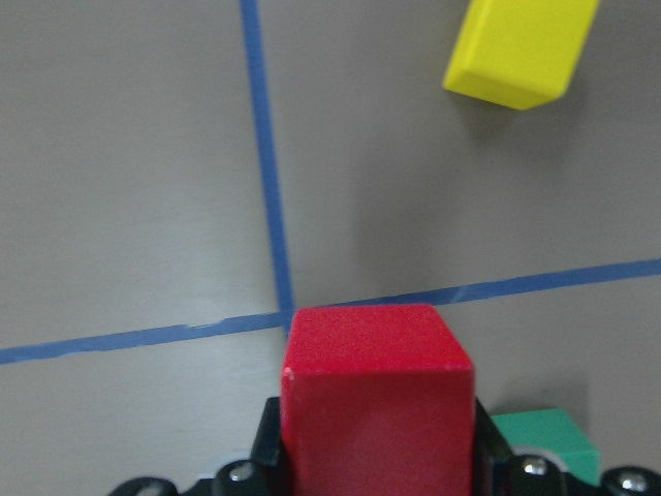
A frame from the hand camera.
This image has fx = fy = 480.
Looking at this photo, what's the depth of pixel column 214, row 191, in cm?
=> 28.3 centimeters
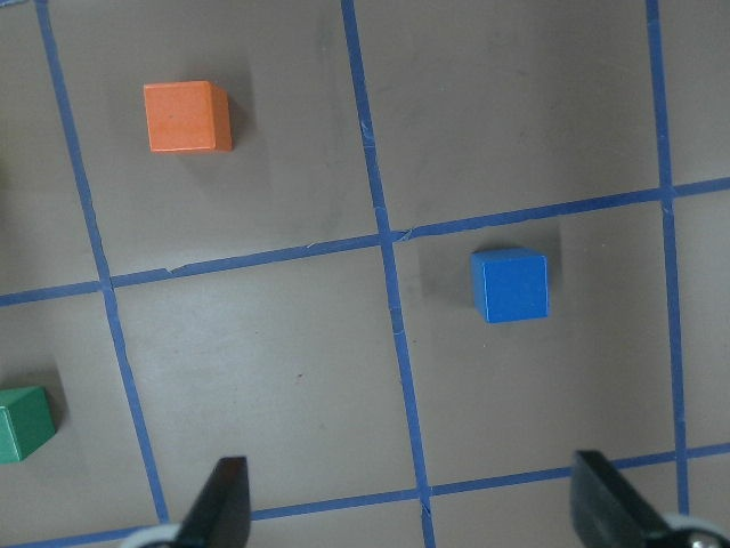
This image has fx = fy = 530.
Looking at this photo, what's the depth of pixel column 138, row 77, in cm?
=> 43.1 centimeters
